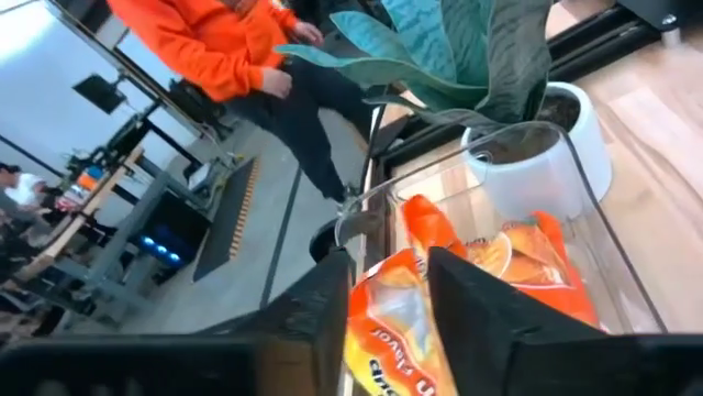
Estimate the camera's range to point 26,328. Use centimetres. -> Point 26,328 sits about 280.8 cm away.
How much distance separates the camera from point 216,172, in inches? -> It's 147.4 in away.
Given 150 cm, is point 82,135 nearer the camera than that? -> no
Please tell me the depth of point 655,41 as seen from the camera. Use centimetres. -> It's roughly 32.1 cm from the lens.
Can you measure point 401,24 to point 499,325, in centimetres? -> Roughly 21.1 cm in a straight line.
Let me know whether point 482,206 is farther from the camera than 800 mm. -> no
